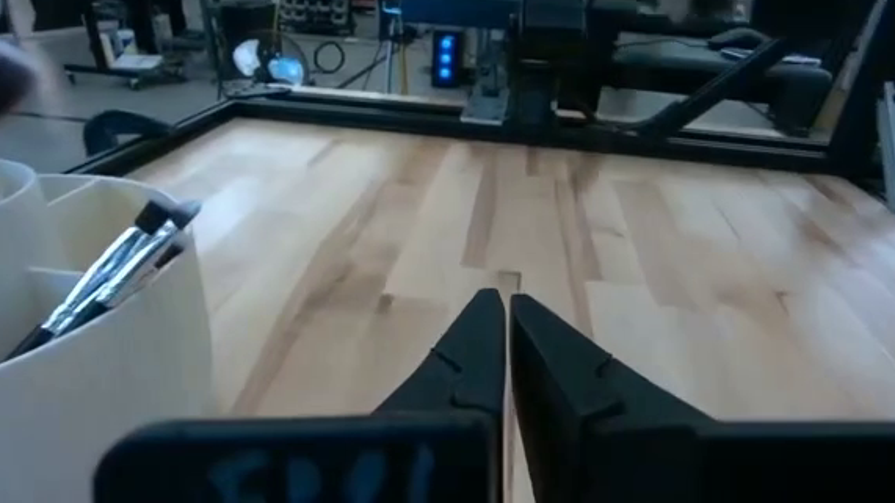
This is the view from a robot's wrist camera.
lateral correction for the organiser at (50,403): left
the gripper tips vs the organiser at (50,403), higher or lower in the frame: higher
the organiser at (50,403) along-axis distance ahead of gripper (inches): 0.7
